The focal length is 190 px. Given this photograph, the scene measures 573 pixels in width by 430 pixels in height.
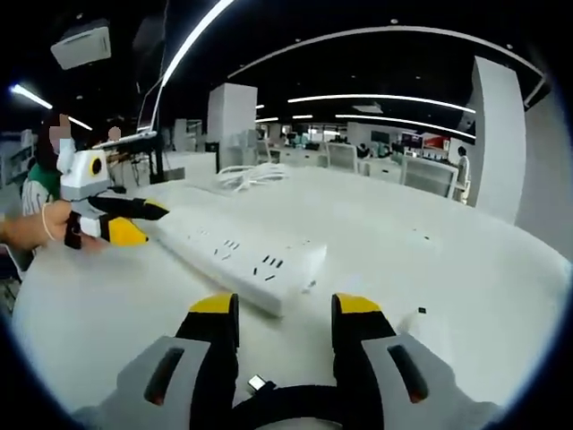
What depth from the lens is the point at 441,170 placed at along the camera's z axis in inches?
37.38

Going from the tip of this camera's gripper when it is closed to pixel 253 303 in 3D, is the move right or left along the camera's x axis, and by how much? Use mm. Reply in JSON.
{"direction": "left", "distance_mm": 37}

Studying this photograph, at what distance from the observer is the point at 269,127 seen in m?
5.017

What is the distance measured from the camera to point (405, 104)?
345.0 cm

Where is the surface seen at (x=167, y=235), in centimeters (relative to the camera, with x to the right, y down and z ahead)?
(-14.9, 2.6, 20.7)

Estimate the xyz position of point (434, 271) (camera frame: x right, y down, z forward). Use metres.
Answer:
(0.186, 0.071, 0.173)

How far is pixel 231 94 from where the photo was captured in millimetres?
3876

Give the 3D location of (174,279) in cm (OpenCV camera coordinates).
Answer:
(-11.4, 6.6, 16.2)

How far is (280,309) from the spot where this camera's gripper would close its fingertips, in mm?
22

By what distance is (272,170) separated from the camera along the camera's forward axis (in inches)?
21.26

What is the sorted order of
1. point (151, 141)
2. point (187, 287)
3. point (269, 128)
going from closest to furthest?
point (187, 287), point (151, 141), point (269, 128)

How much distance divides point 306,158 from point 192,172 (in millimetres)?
1636

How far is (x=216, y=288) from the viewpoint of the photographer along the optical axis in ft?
0.526

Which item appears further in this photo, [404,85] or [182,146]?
[182,146]

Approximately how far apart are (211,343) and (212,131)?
16.927ft

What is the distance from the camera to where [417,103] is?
3.123 meters

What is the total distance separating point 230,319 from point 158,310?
3.80 inches

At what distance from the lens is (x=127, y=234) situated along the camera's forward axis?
5.87 inches

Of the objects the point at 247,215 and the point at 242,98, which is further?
the point at 242,98

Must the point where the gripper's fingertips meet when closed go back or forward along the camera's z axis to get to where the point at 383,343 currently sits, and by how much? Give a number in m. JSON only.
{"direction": "back", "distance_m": 0.074}

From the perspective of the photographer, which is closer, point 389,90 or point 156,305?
point 156,305

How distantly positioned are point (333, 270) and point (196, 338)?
0.153 m

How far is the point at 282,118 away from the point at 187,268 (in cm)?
551.2

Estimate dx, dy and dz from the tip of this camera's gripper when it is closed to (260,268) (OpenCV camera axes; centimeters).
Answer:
(-3.1, -1.1, 2.4)

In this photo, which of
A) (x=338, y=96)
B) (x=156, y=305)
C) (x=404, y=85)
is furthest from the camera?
(x=338, y=96)

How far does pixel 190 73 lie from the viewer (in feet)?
10.155

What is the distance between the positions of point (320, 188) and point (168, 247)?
0.419 meters
